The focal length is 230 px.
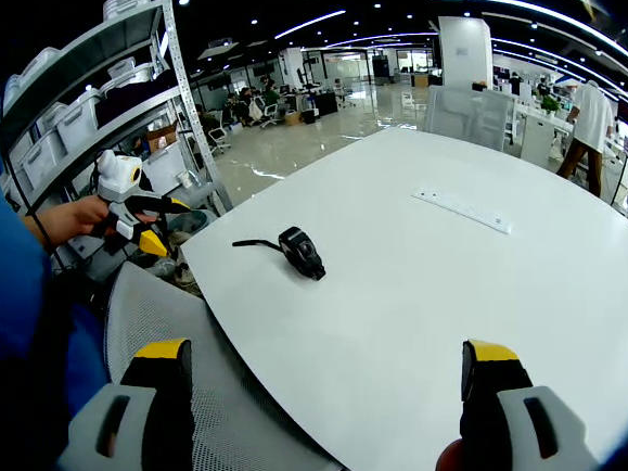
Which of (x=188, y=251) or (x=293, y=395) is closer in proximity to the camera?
(x=293, y=395)

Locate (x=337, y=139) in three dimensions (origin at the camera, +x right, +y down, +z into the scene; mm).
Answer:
(368, -1507, 3386)

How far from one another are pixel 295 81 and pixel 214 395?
20.881ft

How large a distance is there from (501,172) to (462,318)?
0.638m

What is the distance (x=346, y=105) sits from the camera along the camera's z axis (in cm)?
499.5

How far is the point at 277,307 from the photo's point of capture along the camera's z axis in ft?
1.370

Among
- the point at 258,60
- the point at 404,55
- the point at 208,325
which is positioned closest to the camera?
the point at 208,325

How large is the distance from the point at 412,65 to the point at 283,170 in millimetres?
5158

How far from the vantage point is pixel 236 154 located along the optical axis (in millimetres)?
3890

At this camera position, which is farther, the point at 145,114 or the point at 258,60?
the point at 258,60

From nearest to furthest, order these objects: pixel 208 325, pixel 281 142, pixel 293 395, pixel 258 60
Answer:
1. pixel 293 395
2. pixel 208 325
3. pixel 281 142
4. pixel 258 60

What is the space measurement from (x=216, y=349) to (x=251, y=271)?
198mm

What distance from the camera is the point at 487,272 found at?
359mm

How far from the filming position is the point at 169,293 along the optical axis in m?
0.371

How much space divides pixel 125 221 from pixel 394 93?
6416 millimetres

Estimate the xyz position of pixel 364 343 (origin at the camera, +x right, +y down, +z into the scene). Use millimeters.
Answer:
(80, 171, 330)

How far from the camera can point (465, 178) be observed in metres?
0.611

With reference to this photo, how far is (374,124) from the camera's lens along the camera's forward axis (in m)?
3.690

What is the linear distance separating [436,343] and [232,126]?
5.944 meters

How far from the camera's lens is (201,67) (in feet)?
14.829

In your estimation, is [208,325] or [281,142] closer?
[208,325]

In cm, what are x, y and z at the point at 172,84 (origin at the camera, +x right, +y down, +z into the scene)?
(-67.3, -71.3, 76.0)

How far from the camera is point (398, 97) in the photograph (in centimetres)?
484.1
